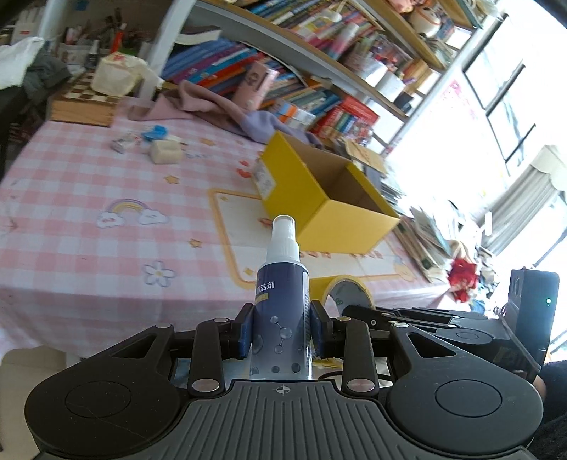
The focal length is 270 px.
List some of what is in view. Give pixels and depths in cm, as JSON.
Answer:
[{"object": "pink checked tablecloth", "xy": [89, 184], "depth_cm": 30.6}]

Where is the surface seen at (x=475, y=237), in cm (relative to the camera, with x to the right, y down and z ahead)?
(216.2, -8.0, 245.6)

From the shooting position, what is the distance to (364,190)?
0.605 meters

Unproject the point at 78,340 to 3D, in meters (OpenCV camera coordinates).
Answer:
(-0.263, 0.122, 0.245)

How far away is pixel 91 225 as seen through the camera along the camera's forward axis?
0.270 m

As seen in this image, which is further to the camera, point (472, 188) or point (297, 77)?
point (472, 188)

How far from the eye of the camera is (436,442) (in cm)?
3.6

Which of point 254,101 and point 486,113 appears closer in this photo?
point 254,101

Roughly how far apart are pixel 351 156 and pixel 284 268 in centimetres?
79.9

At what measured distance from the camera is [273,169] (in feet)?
1.624

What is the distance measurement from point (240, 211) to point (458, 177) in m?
2.309

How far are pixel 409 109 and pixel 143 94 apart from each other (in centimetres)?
100.1

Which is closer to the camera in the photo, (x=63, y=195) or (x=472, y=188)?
(x=63, y=195)

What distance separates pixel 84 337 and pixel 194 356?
11.68 inches

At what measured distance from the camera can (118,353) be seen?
0.068 metres

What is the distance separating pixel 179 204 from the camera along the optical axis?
38.5 cm

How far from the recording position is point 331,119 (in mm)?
950

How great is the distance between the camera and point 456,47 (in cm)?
70.8
